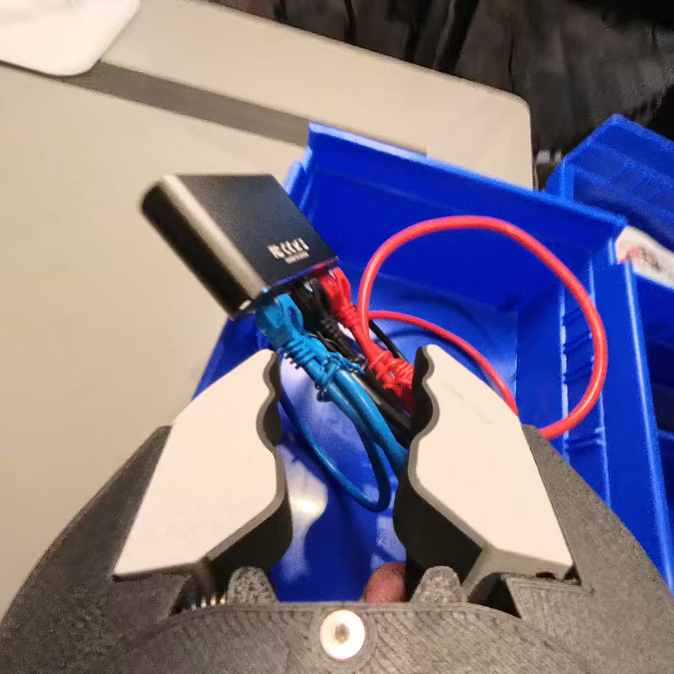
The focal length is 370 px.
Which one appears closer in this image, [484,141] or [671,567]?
[671,567]

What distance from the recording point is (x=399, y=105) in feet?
1.47

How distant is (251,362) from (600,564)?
98 mm

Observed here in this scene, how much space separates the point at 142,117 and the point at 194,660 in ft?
1.46

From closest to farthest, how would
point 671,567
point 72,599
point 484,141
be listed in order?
point 72,599 < point 671,567 < point 484,141

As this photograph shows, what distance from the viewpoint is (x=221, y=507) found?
0.07 meters

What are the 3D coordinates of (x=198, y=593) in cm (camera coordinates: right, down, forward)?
(-2.4, 4.4, 5.9)

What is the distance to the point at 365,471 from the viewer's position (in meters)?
0.24

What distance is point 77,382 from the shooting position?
0.25 m

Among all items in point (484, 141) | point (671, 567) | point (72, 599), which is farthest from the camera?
point (484, 141)

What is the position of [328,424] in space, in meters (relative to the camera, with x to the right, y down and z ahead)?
(-0.006, 0.065, 0.257)

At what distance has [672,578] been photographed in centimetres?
13.8

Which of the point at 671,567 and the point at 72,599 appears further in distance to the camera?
the point at 671,567

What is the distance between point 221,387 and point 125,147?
1.135 feet

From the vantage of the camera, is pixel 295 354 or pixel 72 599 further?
pixel 295 354

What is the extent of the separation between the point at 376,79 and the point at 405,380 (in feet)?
1.41

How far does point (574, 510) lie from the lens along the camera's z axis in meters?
0.07

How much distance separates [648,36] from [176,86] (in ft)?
12.53

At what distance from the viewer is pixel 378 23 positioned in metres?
2.17

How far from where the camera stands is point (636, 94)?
2394 mm

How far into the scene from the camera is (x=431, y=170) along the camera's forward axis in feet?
0.82

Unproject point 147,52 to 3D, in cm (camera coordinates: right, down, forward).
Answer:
(-19.3, -28.5, 42.6)

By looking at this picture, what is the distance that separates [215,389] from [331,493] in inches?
6.29
